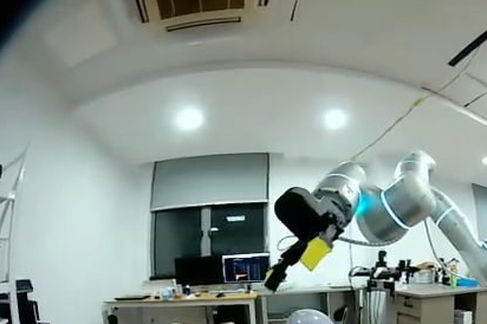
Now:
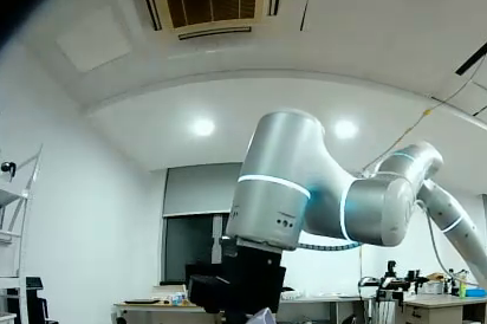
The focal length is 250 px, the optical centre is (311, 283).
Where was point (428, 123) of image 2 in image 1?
[419, 113]
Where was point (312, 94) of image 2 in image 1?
[302, 84]
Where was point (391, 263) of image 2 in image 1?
[382, 252]
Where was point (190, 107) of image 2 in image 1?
[178, 99]
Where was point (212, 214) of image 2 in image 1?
[200, 207]
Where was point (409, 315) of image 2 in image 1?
[401, 304]
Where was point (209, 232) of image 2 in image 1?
[198, 225]
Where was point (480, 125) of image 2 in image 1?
[471, 116]
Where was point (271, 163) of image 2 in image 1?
moved
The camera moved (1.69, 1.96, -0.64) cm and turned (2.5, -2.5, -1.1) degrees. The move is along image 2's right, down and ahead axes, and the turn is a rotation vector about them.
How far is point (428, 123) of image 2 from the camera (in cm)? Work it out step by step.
Match in image 1: (419, 113)
Lens distortion: too large to triangulate
Depth by eye ≈ 194.5 cm
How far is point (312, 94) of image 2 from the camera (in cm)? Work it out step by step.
Match in image 1: (302, 84)
Lens distortion: too large to triangulate
Depth by eye ≈ 165.4 cm
